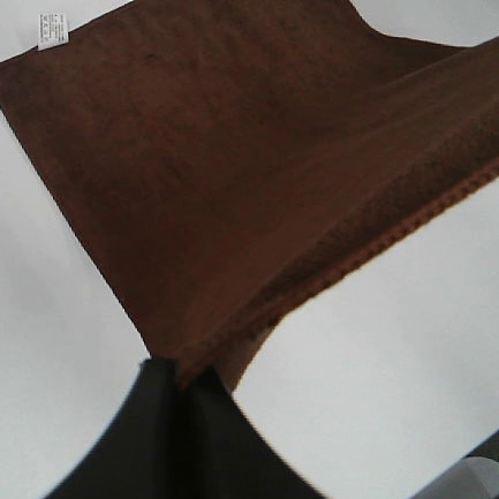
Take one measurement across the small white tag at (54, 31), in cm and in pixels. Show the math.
Real size ≈ 2.7 cm
Edge pixels: (38, 31), (68, 31)
Size in the image = 68 - 38 = 30 px
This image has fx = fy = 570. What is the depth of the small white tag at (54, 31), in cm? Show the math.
Distance = focal length * real size / size in the image = 570 * 2.7 / 30 = 51.3 cm
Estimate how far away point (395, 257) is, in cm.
48.0
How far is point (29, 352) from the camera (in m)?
0.449
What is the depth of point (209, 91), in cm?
50.1
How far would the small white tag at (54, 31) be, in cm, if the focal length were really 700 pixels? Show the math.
Distance = focal length * real size / size in the image = 700 * 2.7 / 30 = 63.0 cm
